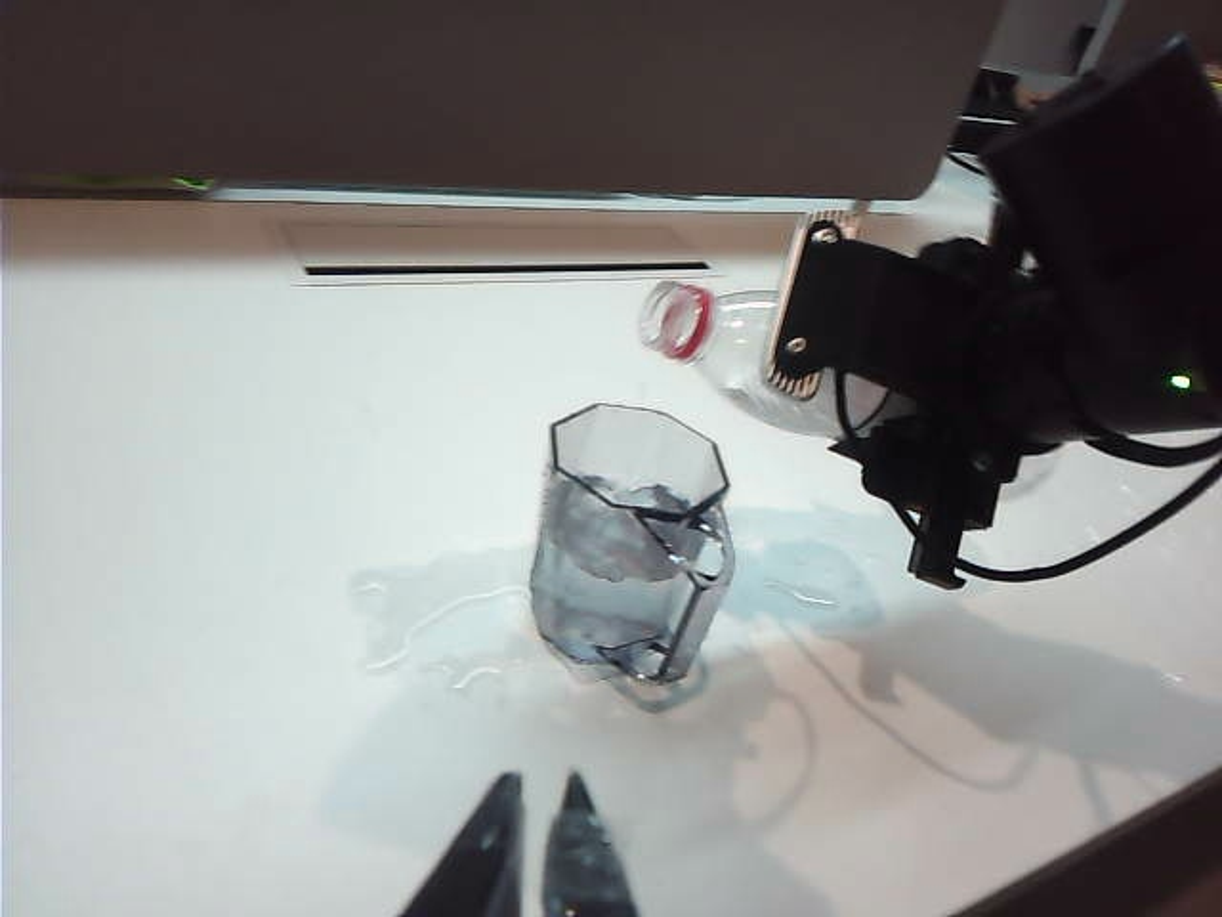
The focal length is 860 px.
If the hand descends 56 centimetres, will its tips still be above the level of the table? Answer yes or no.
No
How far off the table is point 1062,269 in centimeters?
Measured up from the table, point 1062,269 is at 23.5 centimetres.
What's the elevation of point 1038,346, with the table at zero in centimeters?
Point 1038,346 is 20.2 centimetres above the table.
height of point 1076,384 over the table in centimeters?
Measured up from the table, point 1076,384 is at 19.8 centimetres.
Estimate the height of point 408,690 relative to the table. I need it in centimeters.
Relative to the table, the height of point 408,690 is 0.0 centimetres.
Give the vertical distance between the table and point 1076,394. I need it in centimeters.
Relative to the table, the height of point 1076,394 is 19.5 centimetres.
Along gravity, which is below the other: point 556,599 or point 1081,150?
The one that's lower is point 556,599.
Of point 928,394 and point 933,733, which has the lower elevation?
The one that's lower is point 933,733.
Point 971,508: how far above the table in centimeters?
Measured up from the table, point 971,508 is at 12.8 centimetres.
